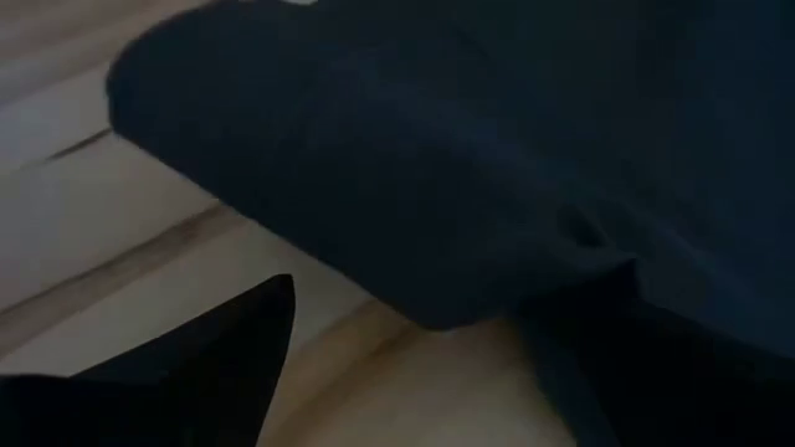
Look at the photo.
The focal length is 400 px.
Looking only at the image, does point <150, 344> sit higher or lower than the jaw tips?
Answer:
lower
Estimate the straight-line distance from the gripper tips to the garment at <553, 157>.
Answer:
0.083m
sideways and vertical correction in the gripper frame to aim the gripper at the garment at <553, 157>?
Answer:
0.049m to the right / 0.028m up
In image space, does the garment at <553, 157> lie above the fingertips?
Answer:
yes
